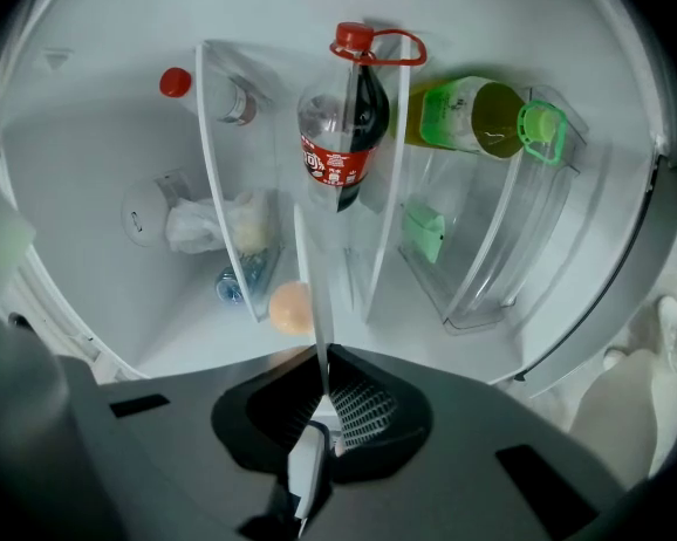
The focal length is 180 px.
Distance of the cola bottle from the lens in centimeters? 14.5
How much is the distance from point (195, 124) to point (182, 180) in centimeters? 15.8
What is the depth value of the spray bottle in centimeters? not found
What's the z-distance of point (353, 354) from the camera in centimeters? 9.7
